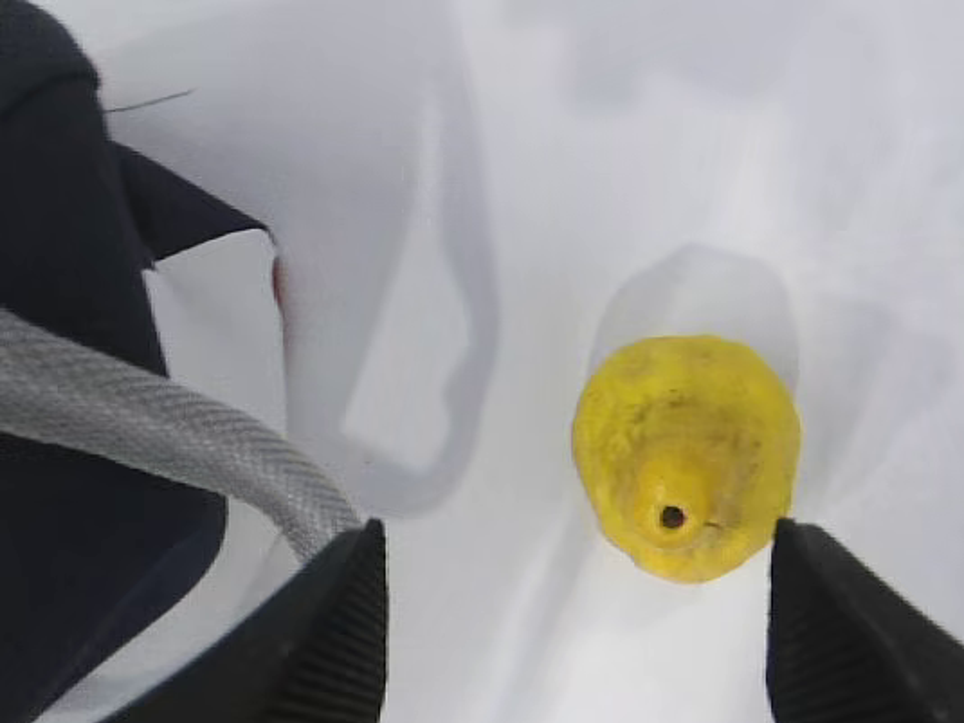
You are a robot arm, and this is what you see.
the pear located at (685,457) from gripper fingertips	4.0 inches
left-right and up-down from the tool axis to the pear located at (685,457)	1.2 inches right, 1.2 inches down
